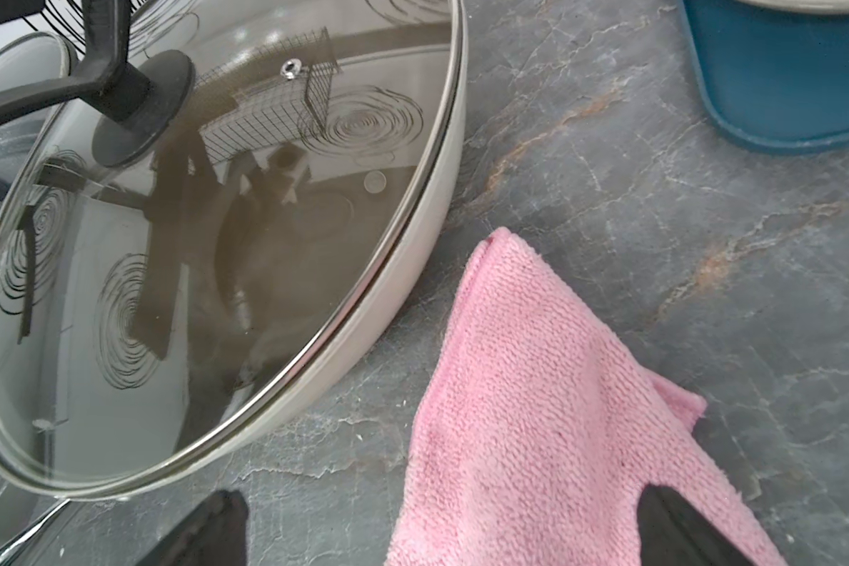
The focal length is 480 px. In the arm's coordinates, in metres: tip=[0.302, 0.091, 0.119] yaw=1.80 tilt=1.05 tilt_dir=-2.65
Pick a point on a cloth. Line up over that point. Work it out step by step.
Cloth: pixel (549, 426)
Going straight down, the gripper lands at: (544, 524)
Offset right in the picture ≈ 0.004 m
Offset up in the picture ≈ 0.028 m
Picture right, in the arm's axes = (cos(yaw), sin(yaw)) = (cos(1.80), sin(1.80)) = (-0.227, 0.974)
Picture up, in the arm's axes = (-sin(yaw), cos(yaw)) = (-0.974, -0.227)
Move = offset right * picture right + offset up * picture up = 0.004 * (-0.227, 0.974) + 0.028 * (-0.974, -0.227) = (-0.028, -0.002) m
New position = tip + move = (0.302, 0.091) + (-0.028, -0.002) = (0.274, 0.089) m
Length of the move = sqrt((-0.028)^2 + (-0.002)^2) = 0.028 m
Lined up before moving (within 0.02 m)? 0.028 >= 0.02, so no
